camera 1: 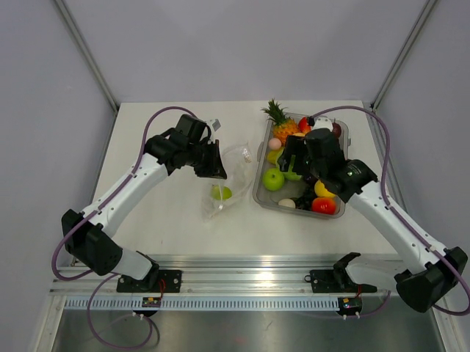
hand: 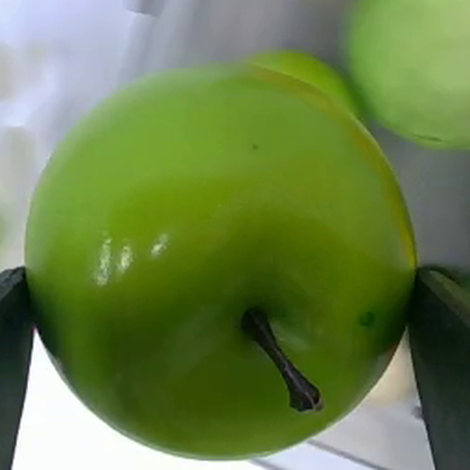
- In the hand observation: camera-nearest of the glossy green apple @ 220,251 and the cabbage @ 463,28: The glossy green apple
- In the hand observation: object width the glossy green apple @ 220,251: 7 cm
